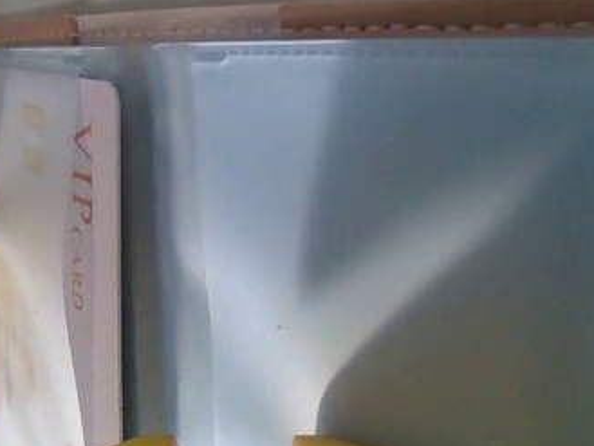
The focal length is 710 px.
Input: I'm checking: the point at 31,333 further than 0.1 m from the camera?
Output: yes
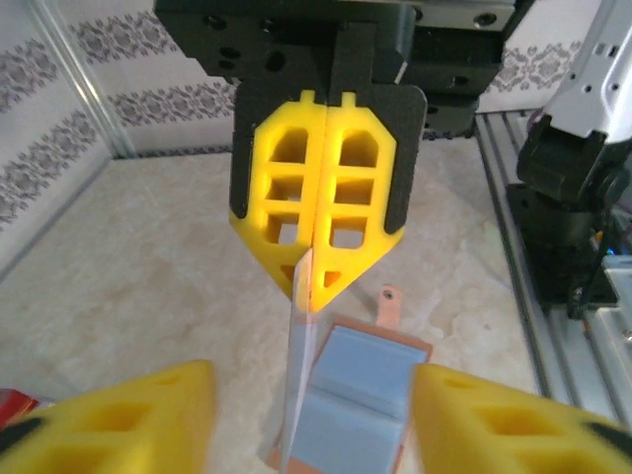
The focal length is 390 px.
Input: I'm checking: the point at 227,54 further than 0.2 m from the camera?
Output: no
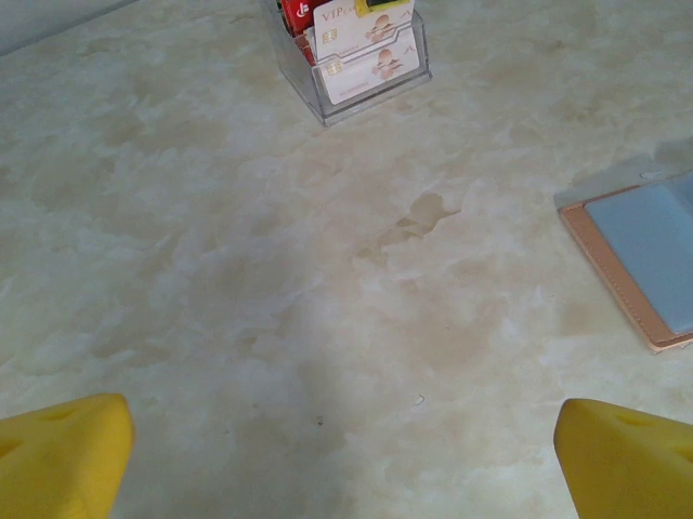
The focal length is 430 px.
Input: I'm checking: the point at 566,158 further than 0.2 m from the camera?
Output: yes
